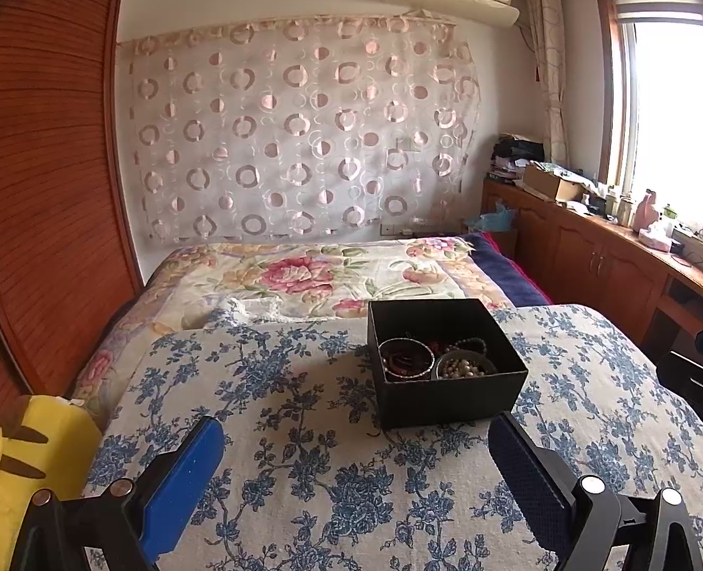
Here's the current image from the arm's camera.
please estimate depth for the spot at (316, 332)

39.7 cm

Estimate the distance from the camera to the spot at (323, 138).

191.1 cm

How far into the scene is the spot at (160, 371), counting from the camera?

32.8 cm

Estimate depth: the spot at (409, 563).

15.6 cm

